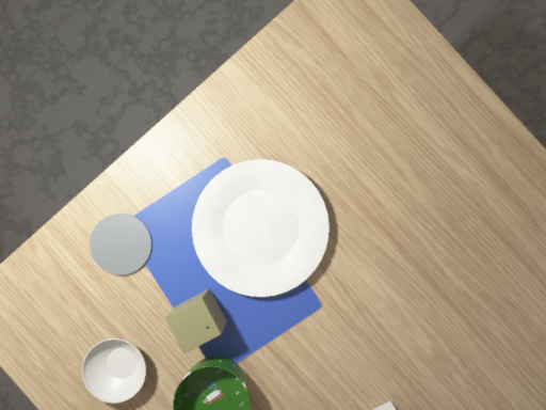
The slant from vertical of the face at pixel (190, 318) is 90 deg.
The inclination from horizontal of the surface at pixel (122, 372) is 1 deg.
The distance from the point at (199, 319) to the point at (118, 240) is 194 mm.
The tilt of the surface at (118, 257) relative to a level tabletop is 0 deg.
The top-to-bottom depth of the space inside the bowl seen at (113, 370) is 27 mm.
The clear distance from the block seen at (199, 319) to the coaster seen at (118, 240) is 87 mm.
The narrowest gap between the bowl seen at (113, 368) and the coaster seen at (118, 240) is 99 mm.
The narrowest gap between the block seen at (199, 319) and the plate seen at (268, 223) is 22 mm.
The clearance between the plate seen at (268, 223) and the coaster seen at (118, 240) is 74 mm.
